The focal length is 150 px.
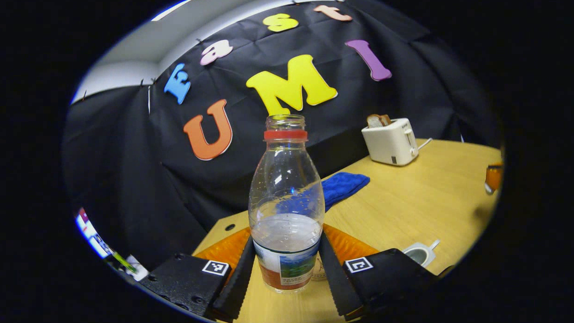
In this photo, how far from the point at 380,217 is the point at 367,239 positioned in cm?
7.3

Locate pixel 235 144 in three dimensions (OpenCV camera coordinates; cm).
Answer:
(-22.9, -8.9, 62.7)

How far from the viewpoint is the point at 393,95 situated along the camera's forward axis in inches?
20.39

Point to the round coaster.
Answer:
(318, 272)

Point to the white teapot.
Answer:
[418,253]

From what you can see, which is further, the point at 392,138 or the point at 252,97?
the point at 252,97

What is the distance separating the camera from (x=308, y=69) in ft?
1.77

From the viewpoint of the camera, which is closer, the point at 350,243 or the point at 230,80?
the point at 350,243

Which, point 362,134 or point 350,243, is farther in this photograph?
point 362,134

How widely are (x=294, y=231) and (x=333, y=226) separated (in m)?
0.28

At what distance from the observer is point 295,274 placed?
0.299 feet

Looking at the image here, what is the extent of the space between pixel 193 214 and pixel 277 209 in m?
0.80

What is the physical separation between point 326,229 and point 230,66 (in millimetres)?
871

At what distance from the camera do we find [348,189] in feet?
1.38

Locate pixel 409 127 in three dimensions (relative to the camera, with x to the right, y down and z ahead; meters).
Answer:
(0.417, -0.133, 0.359)

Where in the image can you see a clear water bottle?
(286,194)

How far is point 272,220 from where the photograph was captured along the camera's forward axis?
3.57 inches

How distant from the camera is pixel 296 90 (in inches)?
22.38

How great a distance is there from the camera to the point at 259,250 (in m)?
0.10

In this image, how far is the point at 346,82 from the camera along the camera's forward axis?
21.02 inches
